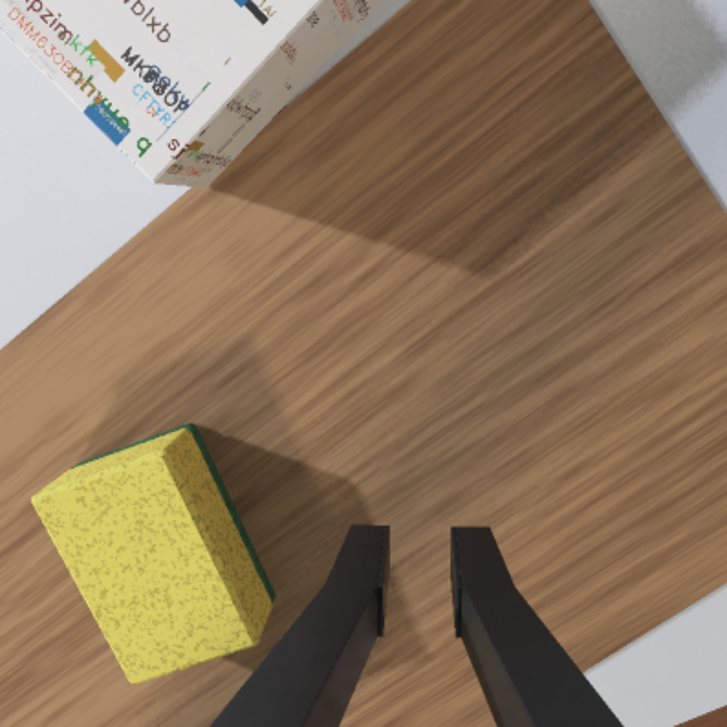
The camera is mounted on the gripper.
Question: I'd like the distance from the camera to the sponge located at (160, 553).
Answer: ~26.0 cm

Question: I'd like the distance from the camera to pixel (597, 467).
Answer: ~27.1 cm

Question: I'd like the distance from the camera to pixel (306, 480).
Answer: ~28.4 cm

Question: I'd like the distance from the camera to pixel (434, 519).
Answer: ~28.3 cm

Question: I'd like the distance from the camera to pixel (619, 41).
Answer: ~23.5 cm

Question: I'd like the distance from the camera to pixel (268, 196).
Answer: ~25.8 cm

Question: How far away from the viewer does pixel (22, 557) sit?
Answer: ~30.5 cm

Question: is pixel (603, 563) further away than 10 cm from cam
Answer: Yes

